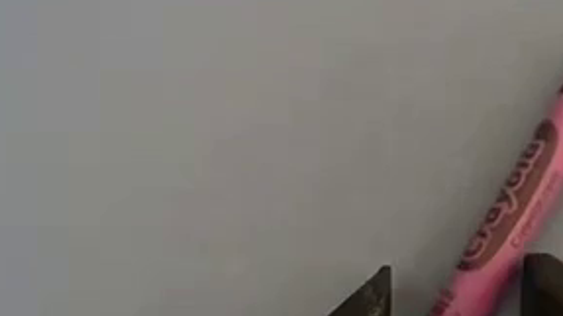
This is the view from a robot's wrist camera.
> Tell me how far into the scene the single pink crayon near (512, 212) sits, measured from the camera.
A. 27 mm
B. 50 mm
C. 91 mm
C
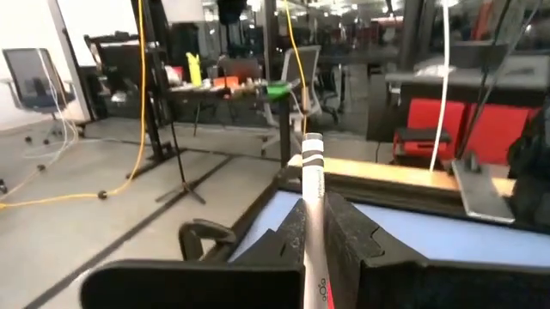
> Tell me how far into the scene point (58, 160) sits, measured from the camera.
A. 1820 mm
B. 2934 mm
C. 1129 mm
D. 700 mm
B
